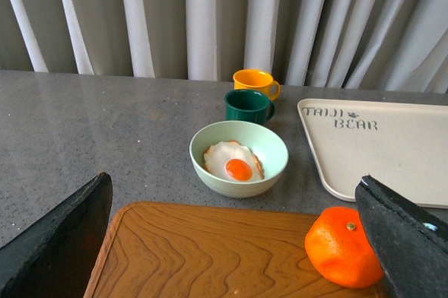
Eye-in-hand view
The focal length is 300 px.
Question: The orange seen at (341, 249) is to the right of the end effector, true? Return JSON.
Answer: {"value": true}

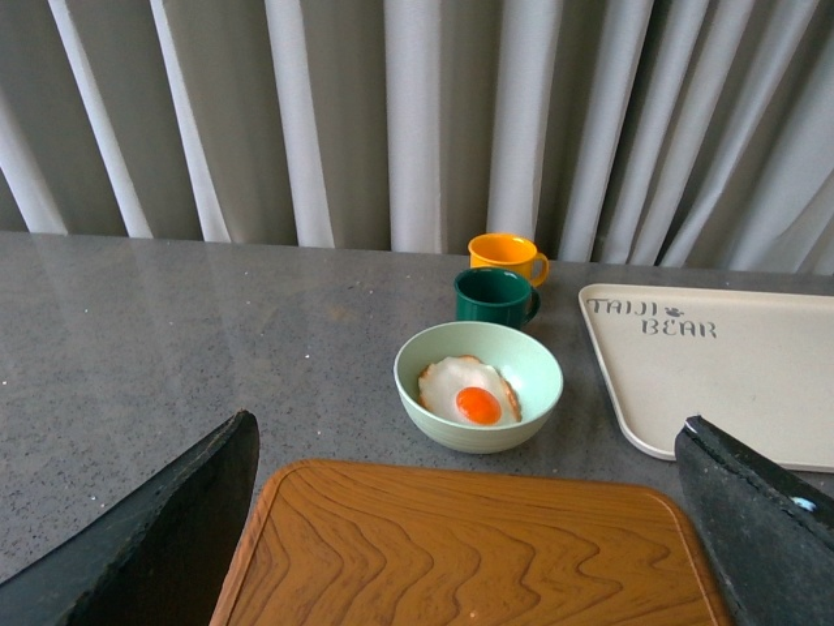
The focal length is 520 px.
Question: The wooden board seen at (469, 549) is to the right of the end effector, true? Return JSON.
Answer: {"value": true}

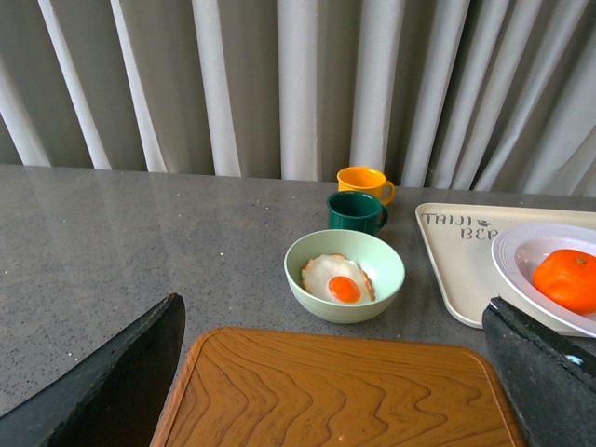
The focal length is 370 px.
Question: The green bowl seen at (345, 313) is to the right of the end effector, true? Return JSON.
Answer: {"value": true}

